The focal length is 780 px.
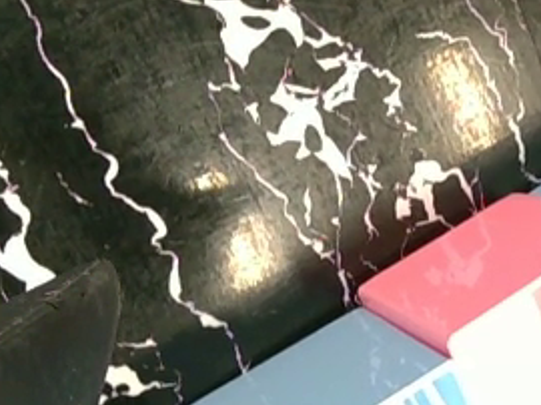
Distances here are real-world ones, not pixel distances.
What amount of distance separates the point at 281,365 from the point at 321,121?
0.269 ft

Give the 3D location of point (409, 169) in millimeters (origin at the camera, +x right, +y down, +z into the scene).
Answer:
(50, -12, 276)

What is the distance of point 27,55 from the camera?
0.238 m

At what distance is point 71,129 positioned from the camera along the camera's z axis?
0.243 meters

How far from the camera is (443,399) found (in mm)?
226

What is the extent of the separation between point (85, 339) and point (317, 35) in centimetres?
15.8

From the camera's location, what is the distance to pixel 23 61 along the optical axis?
0.780ft

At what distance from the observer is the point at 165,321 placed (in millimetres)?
256

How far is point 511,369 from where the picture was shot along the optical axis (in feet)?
0.950

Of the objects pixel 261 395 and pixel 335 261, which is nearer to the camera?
pixel 261 395

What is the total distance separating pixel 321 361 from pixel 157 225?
0.220ft

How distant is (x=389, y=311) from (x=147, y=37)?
0.374ft

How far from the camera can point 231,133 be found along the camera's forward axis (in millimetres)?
257

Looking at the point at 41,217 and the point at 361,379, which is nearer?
the point at 361,379

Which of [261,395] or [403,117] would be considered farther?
[403,117]

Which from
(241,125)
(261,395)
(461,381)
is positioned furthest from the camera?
(241,125)

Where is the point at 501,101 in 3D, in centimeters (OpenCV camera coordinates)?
(8.7, -3.8, 28.5)

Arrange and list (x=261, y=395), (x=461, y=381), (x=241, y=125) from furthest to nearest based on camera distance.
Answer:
(x=241, y=125), (x=261, y=395), (x=461, y=381)

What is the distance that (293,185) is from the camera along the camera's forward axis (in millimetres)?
264

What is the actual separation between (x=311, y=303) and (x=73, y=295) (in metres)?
0.149

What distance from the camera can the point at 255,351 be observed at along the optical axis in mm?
265

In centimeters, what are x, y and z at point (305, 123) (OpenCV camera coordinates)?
(1.2, -2.7, 26.4)

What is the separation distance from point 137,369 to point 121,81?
9.1 centimetres
